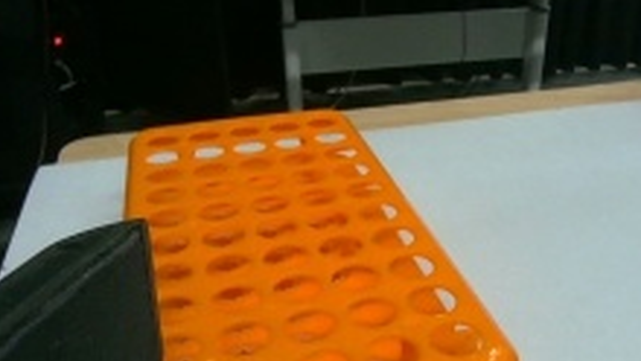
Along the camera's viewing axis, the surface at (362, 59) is 1871 mm out.
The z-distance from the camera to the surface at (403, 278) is 244 mm.
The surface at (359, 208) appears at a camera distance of 289 mm.
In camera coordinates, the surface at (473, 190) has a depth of 400 mm.
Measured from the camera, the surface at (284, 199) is 301 mm away.
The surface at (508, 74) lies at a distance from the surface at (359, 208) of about 2189 mm.
